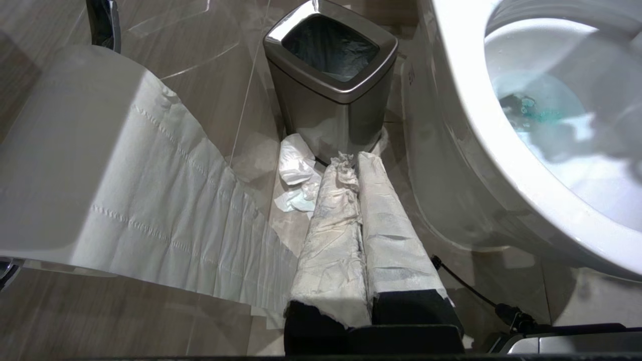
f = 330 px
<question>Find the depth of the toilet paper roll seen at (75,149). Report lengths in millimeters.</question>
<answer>~134 millimeters</answer>
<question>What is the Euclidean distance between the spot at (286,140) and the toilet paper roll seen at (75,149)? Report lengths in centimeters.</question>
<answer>~67.9 centimeters</answer>
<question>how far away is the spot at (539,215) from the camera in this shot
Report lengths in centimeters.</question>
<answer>~32.3 centimeters</answer>
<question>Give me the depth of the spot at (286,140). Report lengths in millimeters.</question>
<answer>~806 millimeters</answer>
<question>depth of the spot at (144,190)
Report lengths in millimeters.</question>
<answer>~159 millimeters</answer>
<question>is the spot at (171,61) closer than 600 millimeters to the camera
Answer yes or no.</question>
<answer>yes</answer>
